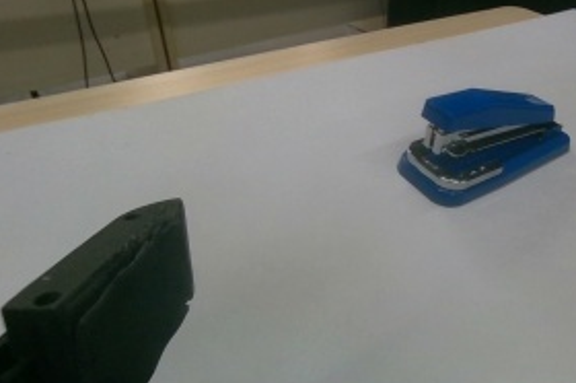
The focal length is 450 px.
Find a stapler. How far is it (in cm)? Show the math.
Location: (492, 136)
Opposite edges: (404, 175), (544, 101)
Span in the image = sqrt((544 - 404)^2 + (175 - 101)^2) = 158 px
Real span ≈ 11.4 cm
Depth = focal length * real span / span in the image = 450 * 11.4 / 158 = 32.5 cm
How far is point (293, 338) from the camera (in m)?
0.207
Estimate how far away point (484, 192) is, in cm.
29.2
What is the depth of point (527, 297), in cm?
23.1
